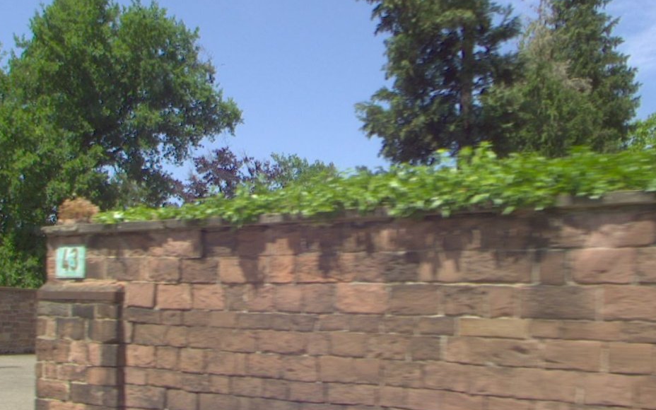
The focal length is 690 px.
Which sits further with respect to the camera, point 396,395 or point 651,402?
point 396,395

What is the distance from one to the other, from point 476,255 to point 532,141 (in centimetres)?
1654

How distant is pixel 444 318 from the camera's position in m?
4.59

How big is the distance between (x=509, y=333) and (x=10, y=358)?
16769 millimetres

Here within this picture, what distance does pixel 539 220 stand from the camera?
4426 mm

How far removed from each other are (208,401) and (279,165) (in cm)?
4986

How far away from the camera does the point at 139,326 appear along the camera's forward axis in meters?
5.83

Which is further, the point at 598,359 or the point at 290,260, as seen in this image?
the point at 290,260

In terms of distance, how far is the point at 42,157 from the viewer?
28766mm

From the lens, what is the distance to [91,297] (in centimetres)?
595

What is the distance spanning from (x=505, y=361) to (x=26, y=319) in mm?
18703

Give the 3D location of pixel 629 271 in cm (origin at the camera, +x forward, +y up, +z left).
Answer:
(412, -38, -175)

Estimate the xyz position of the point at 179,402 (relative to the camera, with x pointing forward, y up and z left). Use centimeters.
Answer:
(557, -157, 124)

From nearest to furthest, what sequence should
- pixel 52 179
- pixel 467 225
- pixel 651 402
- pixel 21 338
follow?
pixel 651 402 → pixel 467 225 → pixel 21 338 → pixel 52 179

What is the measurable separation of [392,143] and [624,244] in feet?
22.1

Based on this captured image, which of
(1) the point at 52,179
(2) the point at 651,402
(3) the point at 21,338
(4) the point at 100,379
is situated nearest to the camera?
(2) the point at 651,402

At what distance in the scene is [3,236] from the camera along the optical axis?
28.6 meters

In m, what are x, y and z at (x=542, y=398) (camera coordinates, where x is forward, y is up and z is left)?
(4.24, -1.14, -1.32)

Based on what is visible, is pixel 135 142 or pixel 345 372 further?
pixel 135 142

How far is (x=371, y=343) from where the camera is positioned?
4834 mm

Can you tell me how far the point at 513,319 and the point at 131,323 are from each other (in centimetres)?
323

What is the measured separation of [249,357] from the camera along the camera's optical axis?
17.4ft

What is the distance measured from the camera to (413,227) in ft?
15.7
